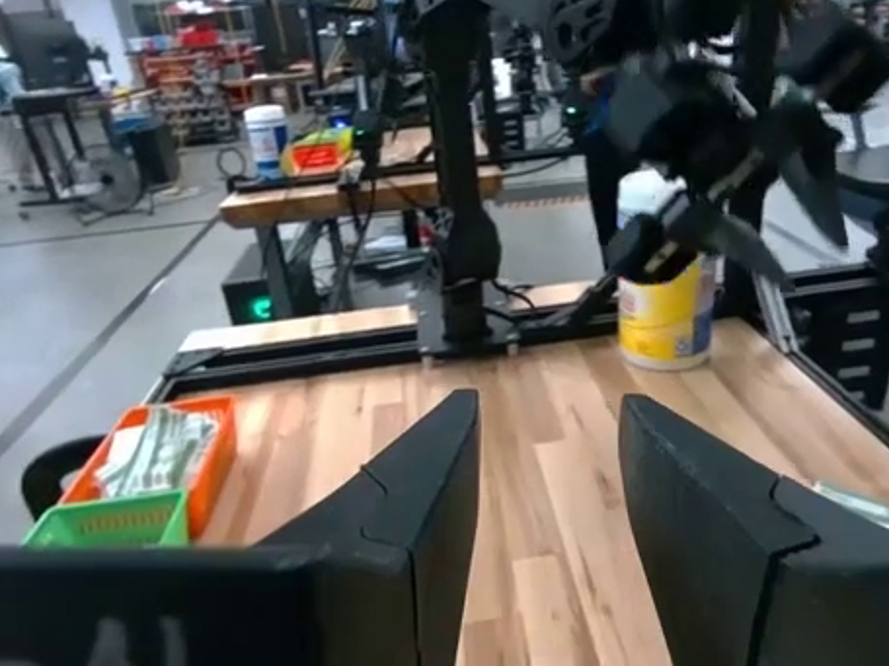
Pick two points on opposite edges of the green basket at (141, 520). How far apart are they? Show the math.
Actual span: about 11.8 cm
Opposite edges: (39, 518), (186, 518)
Apparent span = 186 - 39 = 147 px
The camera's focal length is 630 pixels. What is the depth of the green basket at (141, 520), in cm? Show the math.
Depth = focal length * actual span / apparent span = 630 * 11.8 / 147 = 50.6 cm
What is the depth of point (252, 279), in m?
2.086
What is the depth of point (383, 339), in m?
0.832
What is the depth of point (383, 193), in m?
1.707
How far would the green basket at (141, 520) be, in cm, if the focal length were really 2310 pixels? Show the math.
Depth = focal length * actual span / apparent span = 2310 * 11.8 / 147 = 185.4 cm
